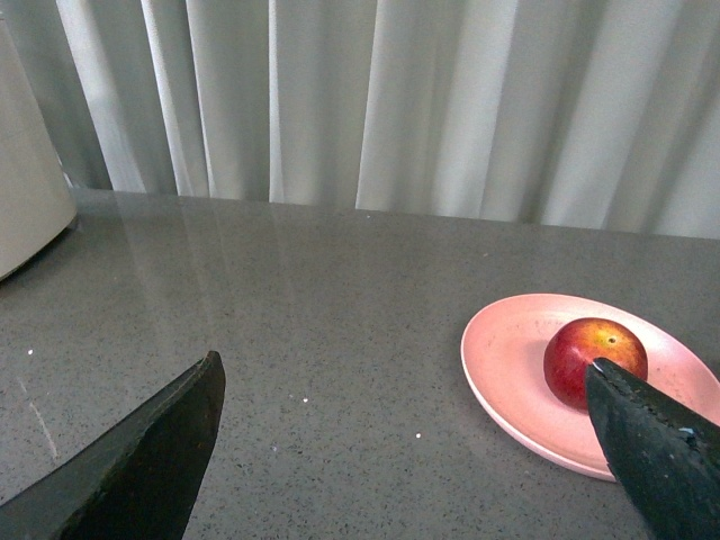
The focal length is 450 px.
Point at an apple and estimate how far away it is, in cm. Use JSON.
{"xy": [588, 338], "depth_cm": 37.1}
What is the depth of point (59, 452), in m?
0.356
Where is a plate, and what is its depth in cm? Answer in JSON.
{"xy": [506, 338], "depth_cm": 47.2}
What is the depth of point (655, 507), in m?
0.079
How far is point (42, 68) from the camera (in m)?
0.720
